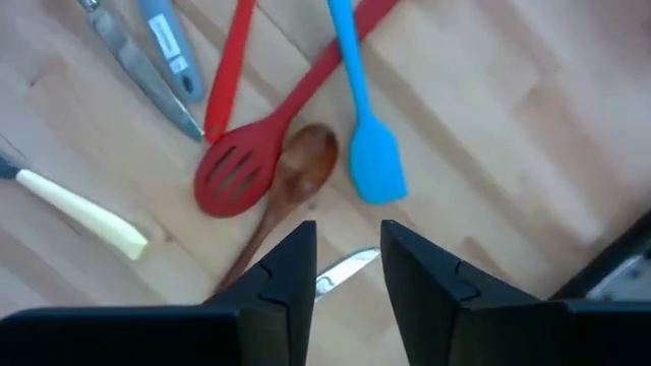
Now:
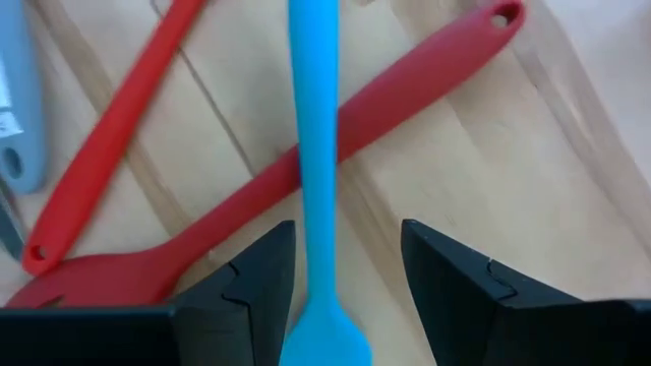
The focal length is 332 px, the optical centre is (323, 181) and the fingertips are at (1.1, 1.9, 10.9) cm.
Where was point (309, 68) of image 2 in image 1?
out of view
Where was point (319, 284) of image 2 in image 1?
[363, 112]
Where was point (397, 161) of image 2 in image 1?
[388, 36]
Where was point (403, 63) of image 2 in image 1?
out of view
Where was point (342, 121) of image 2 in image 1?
[356, 19]
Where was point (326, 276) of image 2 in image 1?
[366, 104]
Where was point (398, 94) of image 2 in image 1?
out of view
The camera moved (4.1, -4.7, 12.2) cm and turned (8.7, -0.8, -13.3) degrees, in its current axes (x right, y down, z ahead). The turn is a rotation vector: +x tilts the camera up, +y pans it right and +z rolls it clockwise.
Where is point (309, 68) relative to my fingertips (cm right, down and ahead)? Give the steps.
Same point in image 1: out of view, so can't triangulate
Depth by eye ≈ 10.7 cm
Right of the camera = (x - centre x) × depth / focal length = (309 - 323) × 10.7 / 332 = -0.5 cm
Down from the camera = (y - centre y) × depth / focal length = (68 - 181) × 10.7 / 332 = -3.6 cm
From the fingertips = (right, down, depth) - fingertips = (-0.5, -3.6, 10.7) - (1.1, 1.9, 10.9) = (-1.6, -5.5, -0.2) cm
Between the fingers? no
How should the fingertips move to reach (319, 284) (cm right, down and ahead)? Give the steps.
Same point in image 1: (363, 112)
Lens distortion: small
Without the rotation = (363, 112) rotated by (-8.7, 0.8, 13.3) degrees = (376, 174)
Parallax in y = 174 - 284 = -110 px
Pixels from centre = 174 - 181 = -7 px
Depth = (focal length × move down - pixels from centre × move ahead) / parallax = (332 × (-4.7) - (-7) × 12.2) / (-110) = (-1560.4 - (-85.4)) / (-110) = -1475 / (-110) = 13.4 cm
Right of the camera = (x - centre x) × depth / focal length = (319 - 323) × 13.4 / 332 = -0.2 cm
Down from the camera = (y - centre y) × depth / focal length = (284 - 181) × 13.4 / 332 = 4.2 cm
From the fingertips = (right, down, depth) - fingertips = (-0.2, 4.2, 13.4) - (1.1, 1.9, 10.9) = (-1.3, 2.3, 2.5) cm
Between the fingers? no
